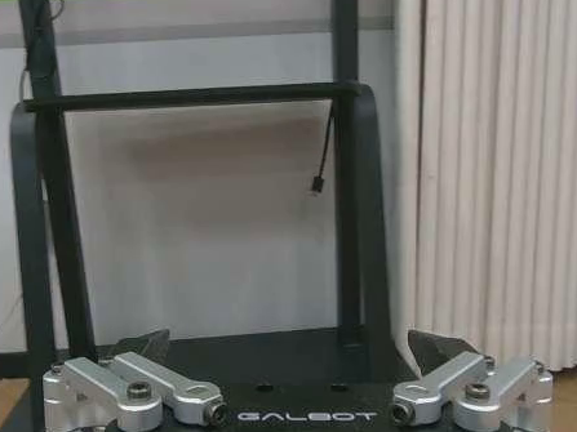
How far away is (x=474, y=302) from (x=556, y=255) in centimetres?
17.3

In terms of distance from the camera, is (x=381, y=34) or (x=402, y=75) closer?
(x=402, y=75)

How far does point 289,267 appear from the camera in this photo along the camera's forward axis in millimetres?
1071

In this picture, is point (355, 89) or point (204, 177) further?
point (204, 177)

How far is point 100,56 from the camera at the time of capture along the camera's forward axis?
0.947 metres

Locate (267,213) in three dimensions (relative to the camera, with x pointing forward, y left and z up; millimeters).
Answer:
(1041, 44, 4)

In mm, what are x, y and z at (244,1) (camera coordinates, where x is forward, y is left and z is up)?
(948, 83, 402)

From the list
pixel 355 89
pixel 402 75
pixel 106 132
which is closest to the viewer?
pixel 355 89

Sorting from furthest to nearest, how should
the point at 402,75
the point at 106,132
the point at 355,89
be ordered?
the point at 106,132 > the point at 402,75 > the point at 355,89

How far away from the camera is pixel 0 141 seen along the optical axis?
0.958 m

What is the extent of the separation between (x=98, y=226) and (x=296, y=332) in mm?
465

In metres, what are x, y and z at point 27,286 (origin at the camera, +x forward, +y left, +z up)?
(0.721, 0.384, -0.105)

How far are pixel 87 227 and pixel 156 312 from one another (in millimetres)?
231

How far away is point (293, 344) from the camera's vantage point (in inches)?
39.73

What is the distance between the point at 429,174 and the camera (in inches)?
35.58

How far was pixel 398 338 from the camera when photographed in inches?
38.38

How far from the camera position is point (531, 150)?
2.983 ft

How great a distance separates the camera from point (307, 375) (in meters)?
0.889

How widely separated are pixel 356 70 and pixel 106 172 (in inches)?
20.48

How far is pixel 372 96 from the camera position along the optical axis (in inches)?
30.63

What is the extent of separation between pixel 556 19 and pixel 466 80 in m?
0.177

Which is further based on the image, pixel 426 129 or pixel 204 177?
pixel 204 177

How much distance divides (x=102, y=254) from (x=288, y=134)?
45.5cm
